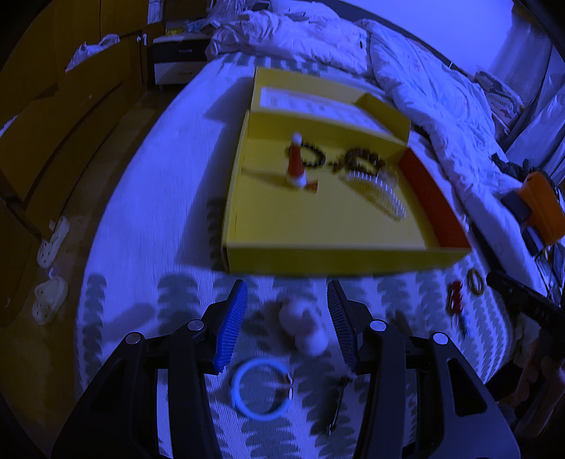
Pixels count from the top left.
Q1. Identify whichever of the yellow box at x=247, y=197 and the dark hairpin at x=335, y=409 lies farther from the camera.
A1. the yellow box

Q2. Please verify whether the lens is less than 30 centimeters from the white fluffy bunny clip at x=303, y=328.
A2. yes

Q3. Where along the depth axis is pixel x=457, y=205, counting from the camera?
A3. approx. 41.5 centimeters

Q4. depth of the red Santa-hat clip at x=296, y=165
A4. approx. 27.9 centimeters

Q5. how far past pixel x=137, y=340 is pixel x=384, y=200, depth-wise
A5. approx. 25.5 centimeters

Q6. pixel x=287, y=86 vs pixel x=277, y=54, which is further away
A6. pixel x=277, y=54

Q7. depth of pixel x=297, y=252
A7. approx. 19.5 centimeters

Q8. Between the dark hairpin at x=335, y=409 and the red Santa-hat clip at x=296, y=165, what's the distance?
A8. approx. 29.7 centimeters

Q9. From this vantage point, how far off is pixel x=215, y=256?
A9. approx. 23.0 centimeters

